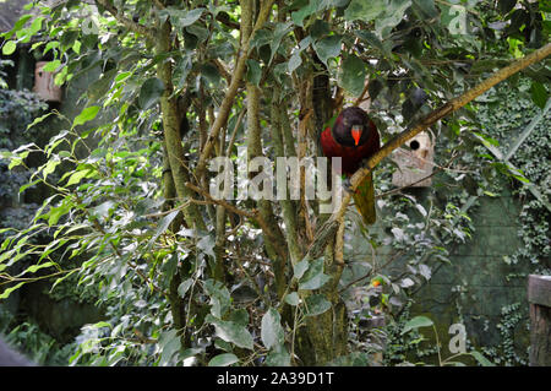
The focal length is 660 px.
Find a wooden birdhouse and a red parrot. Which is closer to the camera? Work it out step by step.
Wooden birdhouse: pixel (414, 162), depth: about 255.5 cm
Red parrot: pixel (353, 152), depth: about 148.7 cm
Depths: 148.7 < 255.5
Answer: red parrot
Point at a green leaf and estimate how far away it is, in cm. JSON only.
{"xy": [232, 332], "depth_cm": 101.7}
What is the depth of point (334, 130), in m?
1.343
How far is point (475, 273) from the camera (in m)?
2.989
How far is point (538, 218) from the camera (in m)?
2.923
